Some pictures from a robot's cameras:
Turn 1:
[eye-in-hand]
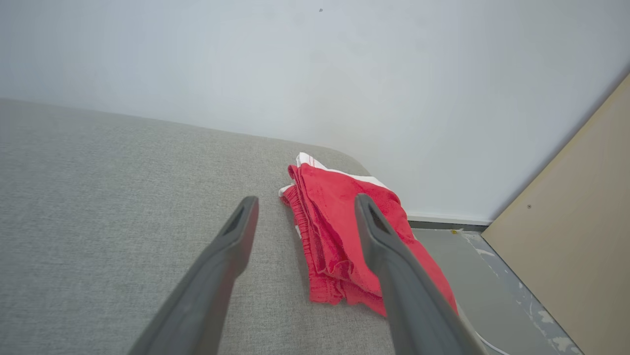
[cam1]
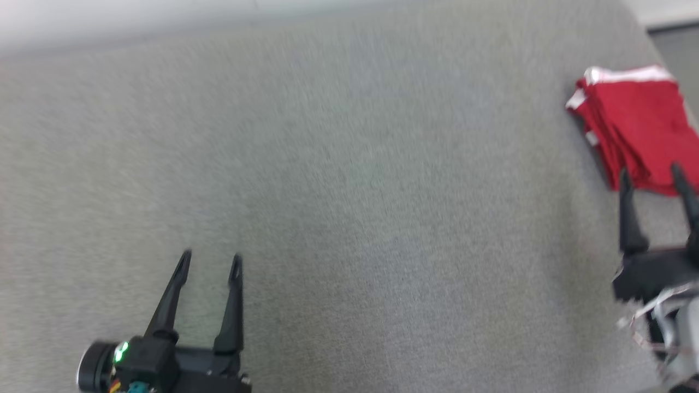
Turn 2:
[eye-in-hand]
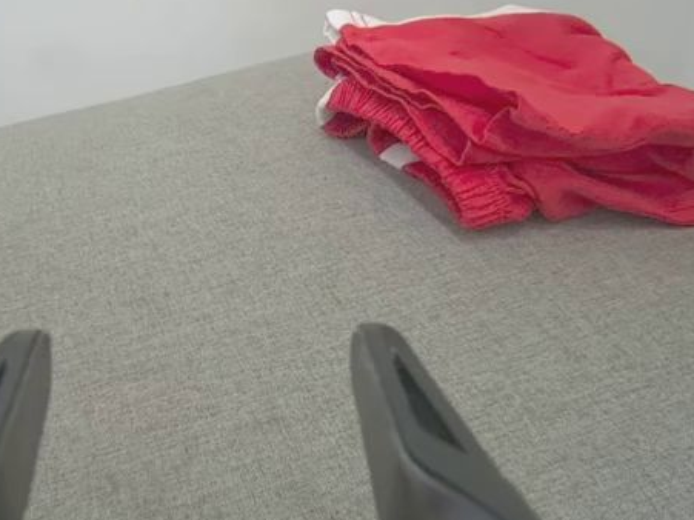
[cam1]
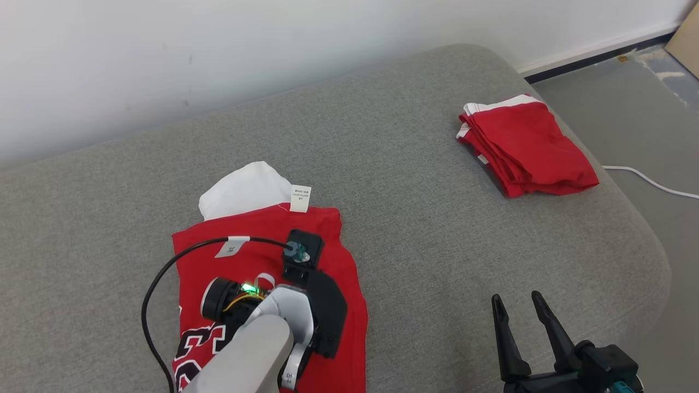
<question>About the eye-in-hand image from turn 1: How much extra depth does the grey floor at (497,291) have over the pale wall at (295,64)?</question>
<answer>Looks like 26.6 cm.</answer>
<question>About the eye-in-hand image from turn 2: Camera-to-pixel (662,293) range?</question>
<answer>28.1 cm, roughly.</answer>
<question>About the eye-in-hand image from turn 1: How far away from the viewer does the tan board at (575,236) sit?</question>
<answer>69.1 cm.</answer>
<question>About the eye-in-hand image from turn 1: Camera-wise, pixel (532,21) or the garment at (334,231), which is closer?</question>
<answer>The garment at (334,231) is in front.</answer>
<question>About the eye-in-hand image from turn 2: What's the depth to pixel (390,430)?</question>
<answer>9.1 cm or so.</answer>
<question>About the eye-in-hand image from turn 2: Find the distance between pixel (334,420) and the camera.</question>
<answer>Somewhere near 23.1 cm.</answer>
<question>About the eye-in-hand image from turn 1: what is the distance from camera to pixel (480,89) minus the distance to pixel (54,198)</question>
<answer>I'd say 40.0 cm.</answer>
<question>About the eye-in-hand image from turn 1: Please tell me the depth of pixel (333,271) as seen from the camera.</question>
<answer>Estimated at 17.4 cm.</answer>
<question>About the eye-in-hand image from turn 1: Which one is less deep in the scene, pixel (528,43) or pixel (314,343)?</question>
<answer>Pixel (314,343) is nearer.</answer>
